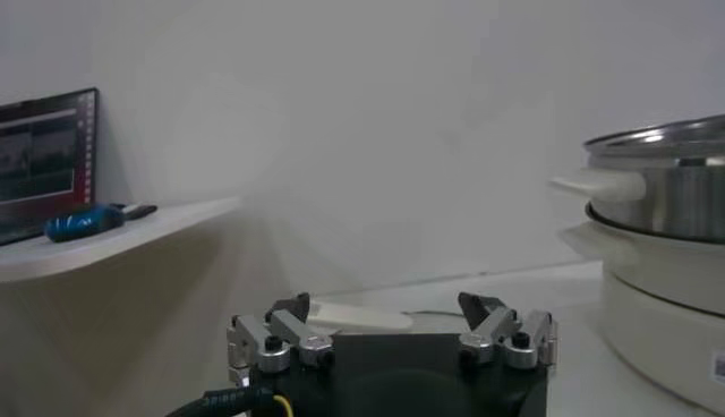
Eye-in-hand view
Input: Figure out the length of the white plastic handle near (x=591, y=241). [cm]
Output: 7.5
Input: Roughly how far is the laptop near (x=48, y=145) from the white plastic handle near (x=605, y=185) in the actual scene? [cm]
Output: 88.0
